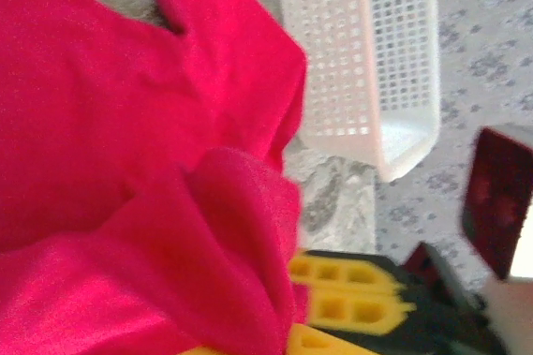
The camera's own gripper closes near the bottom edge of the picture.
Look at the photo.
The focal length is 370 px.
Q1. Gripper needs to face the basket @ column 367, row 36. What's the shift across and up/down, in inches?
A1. Right 2.9 inches, up 2.7 inches.

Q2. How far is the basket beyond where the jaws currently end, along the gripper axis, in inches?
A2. About 10.1 inches.

